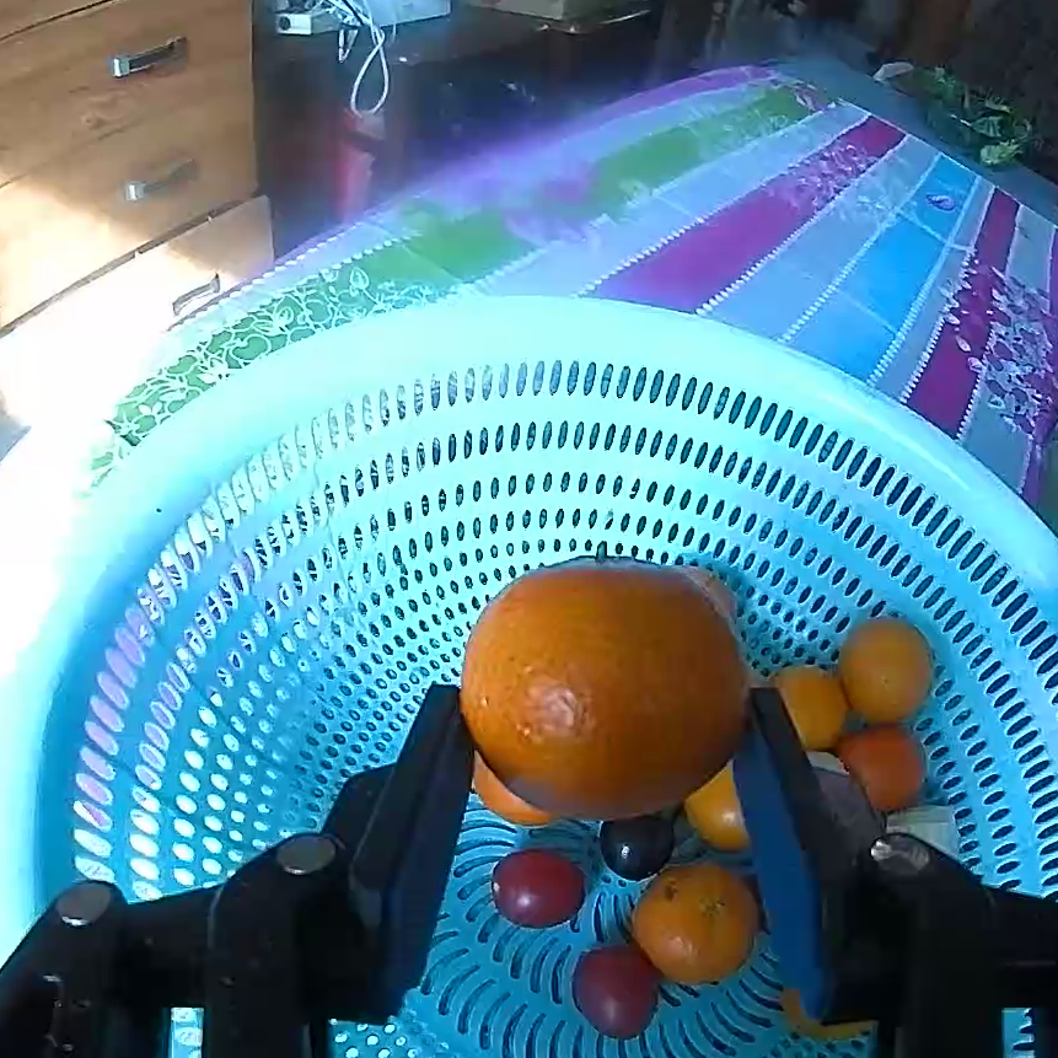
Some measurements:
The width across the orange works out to 4 centimetres.
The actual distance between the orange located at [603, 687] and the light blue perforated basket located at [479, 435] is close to 19 centimetres.
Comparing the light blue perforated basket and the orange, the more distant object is the light blue perforated basket.
